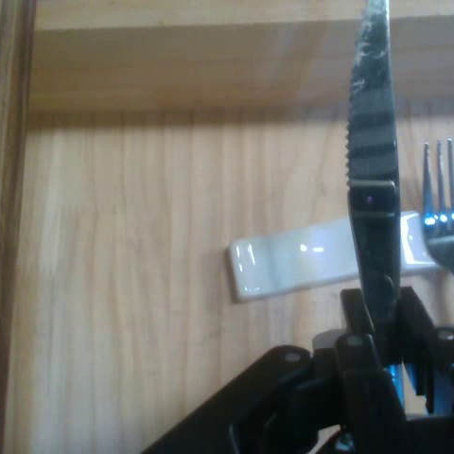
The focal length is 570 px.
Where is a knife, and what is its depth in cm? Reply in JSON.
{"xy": [374, 196], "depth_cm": 16.1}
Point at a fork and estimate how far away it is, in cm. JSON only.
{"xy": [451, 236], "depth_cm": 29.9}
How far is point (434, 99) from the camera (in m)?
0.339
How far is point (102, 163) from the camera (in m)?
0.336
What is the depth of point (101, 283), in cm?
32.0
